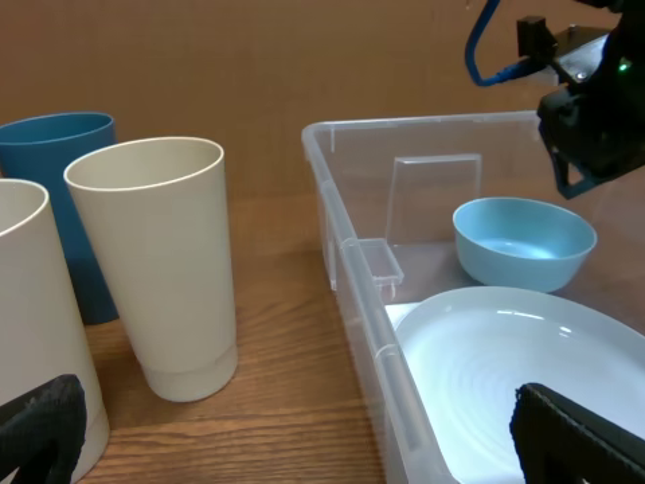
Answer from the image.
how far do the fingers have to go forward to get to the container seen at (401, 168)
I'd say 0.362 m.

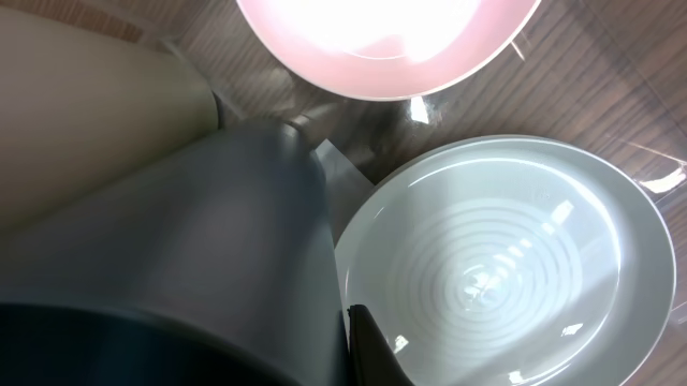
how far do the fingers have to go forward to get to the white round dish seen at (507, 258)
I'd say 0.099 m.

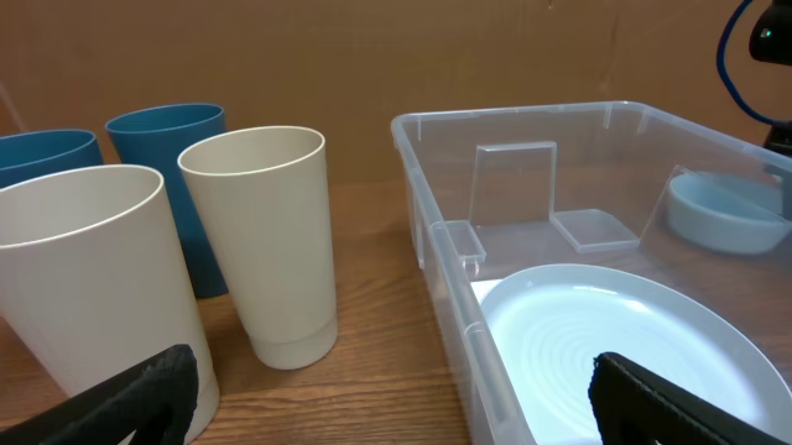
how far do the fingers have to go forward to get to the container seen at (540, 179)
I'd say 0.369 m.

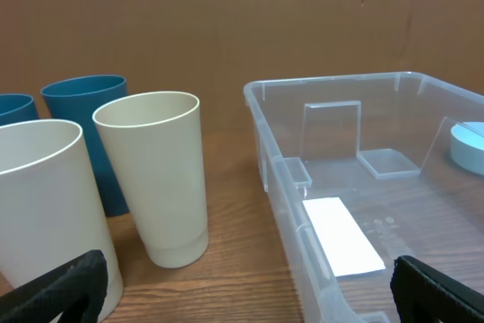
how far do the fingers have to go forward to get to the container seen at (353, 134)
I'd say 0.369 m.

